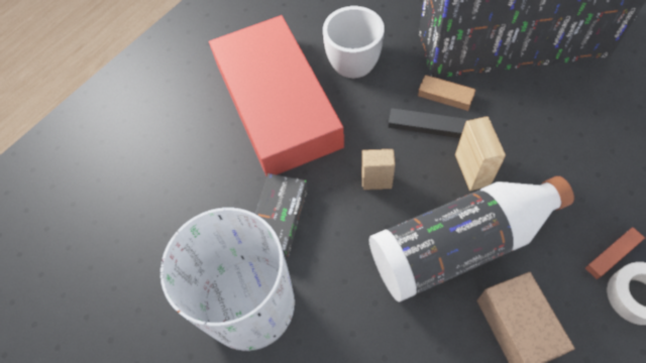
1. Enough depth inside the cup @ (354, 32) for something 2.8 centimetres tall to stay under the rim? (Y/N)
Y
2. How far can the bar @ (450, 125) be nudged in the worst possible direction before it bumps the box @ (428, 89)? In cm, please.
1.9
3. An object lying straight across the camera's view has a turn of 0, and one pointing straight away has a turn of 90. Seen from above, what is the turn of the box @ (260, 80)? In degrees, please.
67
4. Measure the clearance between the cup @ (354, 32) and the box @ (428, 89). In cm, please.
5.8
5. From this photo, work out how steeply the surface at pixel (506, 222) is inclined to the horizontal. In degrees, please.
26
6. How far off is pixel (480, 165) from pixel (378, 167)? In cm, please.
9.8
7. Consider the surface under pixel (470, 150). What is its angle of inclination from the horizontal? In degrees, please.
90
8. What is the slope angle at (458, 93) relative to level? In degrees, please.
0
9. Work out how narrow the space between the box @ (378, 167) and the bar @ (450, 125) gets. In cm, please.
5.8
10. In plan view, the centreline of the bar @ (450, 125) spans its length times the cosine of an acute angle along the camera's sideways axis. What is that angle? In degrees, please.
12
